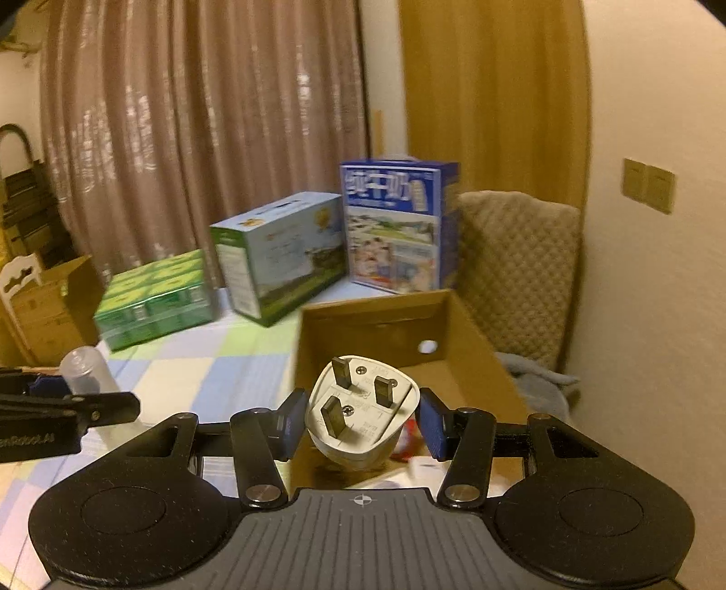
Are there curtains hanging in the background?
Yes, there are curtains hanging in the background.
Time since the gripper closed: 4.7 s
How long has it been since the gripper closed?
It has been 4.7 seconds since the gripper closed.
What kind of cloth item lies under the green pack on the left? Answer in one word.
Tablecloth
Which is nearer to the camera, would you say: the spot at pixel <272, 360> or the white three-pin plug adapter at <361, 415>?
The white three-pin plug adapter at <361, 415>
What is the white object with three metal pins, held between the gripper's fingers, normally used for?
It is normally used for connecting an electrical device to a wall socket.
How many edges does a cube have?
Twelve edges
Work out how much farther the spot at pixel <138, 348> lies from the camera than the spot at pixel <488, 430> does. Measure in m.
Approx. 0.542 m
